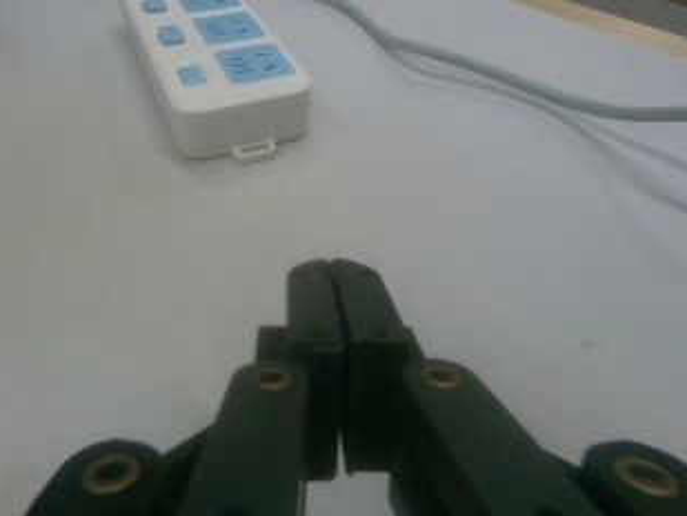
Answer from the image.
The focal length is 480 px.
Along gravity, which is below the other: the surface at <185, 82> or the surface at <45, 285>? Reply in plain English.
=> The surface at <45, 285> is lower.
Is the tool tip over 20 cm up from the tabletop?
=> No.
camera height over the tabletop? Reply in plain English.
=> It's 15 cm up.
